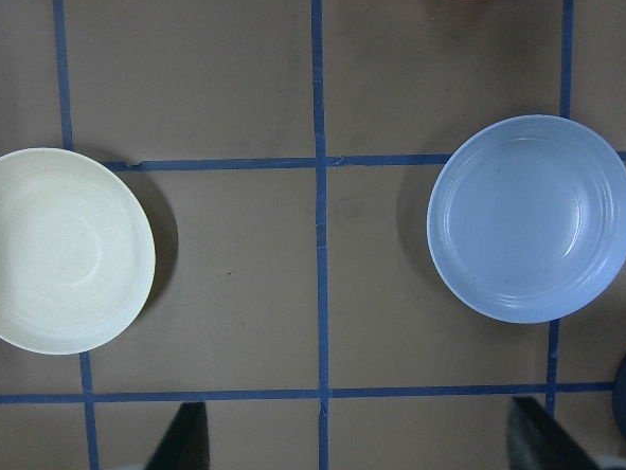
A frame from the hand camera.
Estimate depth: the spot at pixel (361, 441). Use inches. Answer: 20.6 inches.
Checking: how far is the spot at pixel (196, 336) from my camera right now in inches? Answer: 20.1 inches.
Please determine how far apart the spot at pixel (272, 314) and the spot at pixel (350, 317) are. Use inches. Answer: 3.1 inches.
distance camera the spot at pixel (472, 433)
Use inches. Answer: 20.6 inches.
